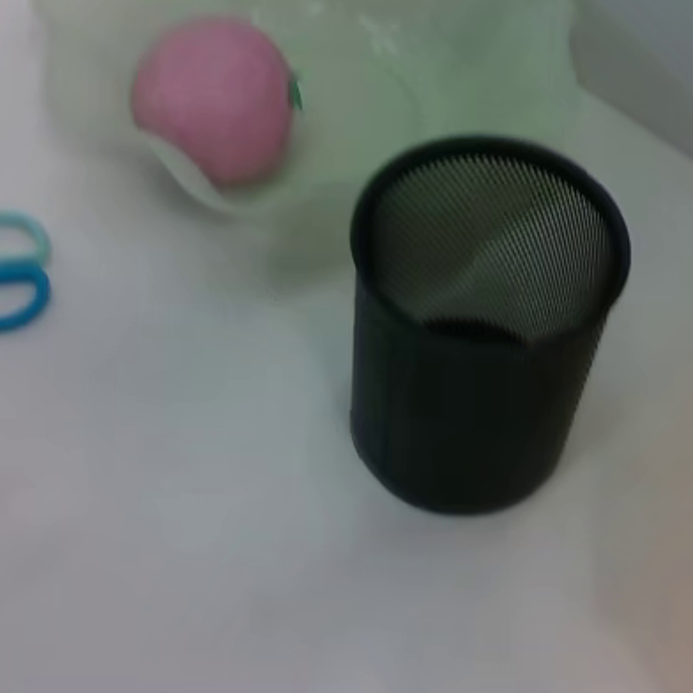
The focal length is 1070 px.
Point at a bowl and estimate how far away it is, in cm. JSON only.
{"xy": [421, 25], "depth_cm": 50.8}
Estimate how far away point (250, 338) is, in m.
0.41
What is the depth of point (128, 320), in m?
0.40
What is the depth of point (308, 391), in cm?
39.3
